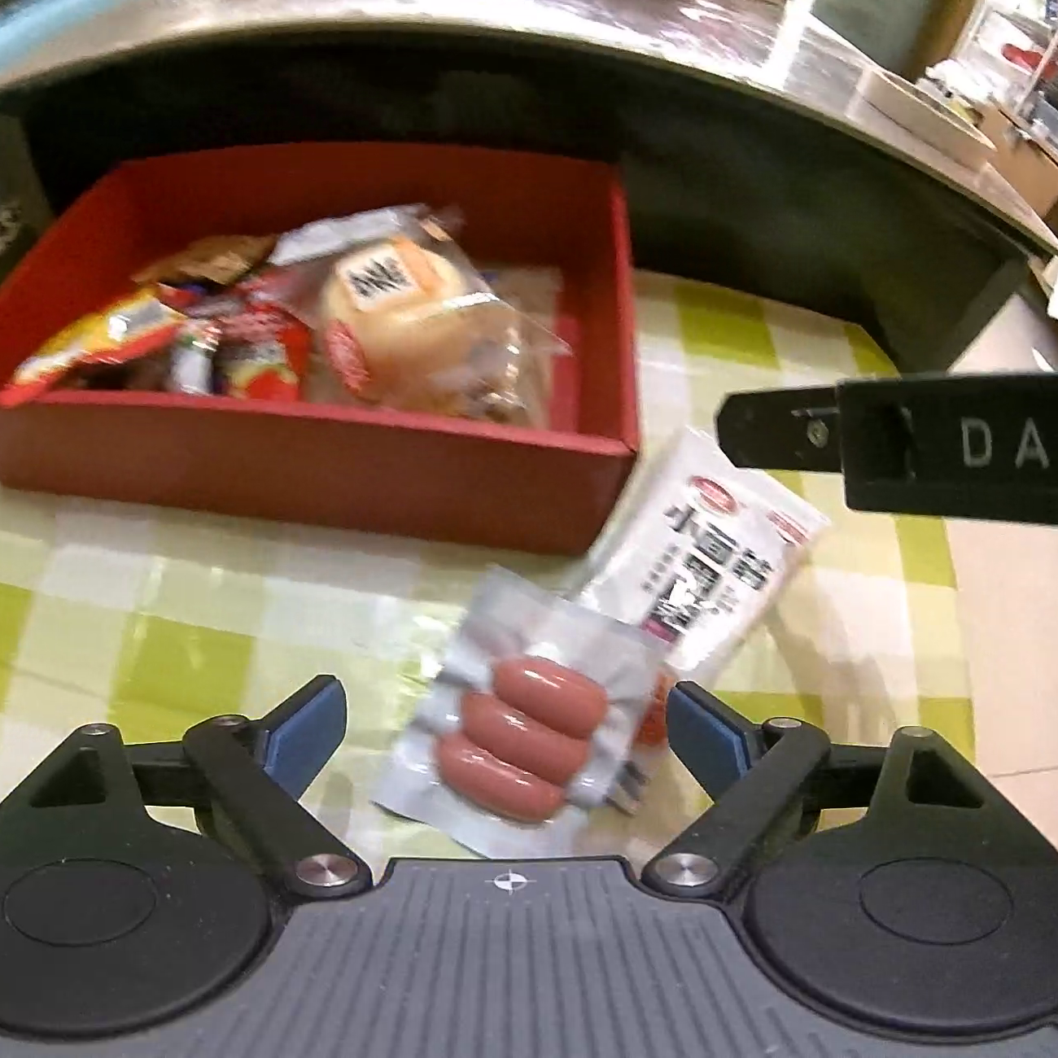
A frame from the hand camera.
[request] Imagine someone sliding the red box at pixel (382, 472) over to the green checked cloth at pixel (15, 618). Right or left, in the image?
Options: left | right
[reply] left
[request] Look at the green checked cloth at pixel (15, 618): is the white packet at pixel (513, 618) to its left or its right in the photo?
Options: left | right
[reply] right
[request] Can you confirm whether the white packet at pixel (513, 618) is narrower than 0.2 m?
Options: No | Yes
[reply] Yes
